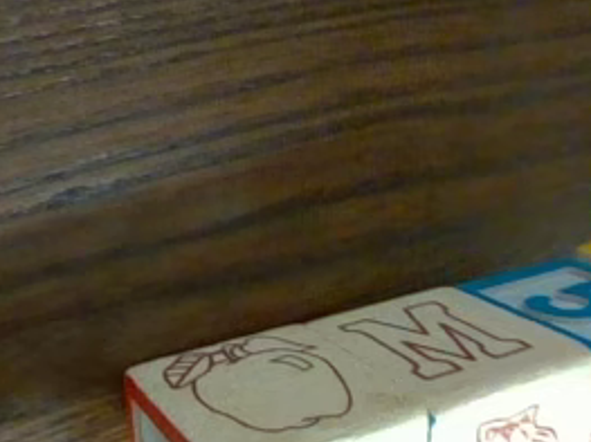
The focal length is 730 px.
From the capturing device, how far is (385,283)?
0.133 meters

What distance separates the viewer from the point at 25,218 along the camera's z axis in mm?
89

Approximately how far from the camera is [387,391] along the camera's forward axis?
0.321ft

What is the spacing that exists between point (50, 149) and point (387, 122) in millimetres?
57

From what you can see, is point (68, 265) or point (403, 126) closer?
point (68, 265)

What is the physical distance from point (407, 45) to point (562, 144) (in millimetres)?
48

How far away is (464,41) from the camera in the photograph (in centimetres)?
13.1

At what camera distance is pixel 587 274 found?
0.140 m

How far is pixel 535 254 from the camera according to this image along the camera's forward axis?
15.9cm

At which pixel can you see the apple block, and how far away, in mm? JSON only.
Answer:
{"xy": [259, 384], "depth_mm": 98}

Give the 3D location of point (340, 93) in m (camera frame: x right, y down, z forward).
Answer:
(0.006, -0.019, 0.117)

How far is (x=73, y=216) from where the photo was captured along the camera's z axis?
93 mm

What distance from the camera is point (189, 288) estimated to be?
107mm

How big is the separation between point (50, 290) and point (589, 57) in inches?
4.43

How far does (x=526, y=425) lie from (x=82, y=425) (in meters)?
0.062

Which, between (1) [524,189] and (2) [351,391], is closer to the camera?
(2) [351,391]

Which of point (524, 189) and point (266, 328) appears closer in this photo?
point (266, 328)

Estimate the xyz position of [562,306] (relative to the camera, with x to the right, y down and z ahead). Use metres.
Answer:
(0.042, 0.014, 0.127)
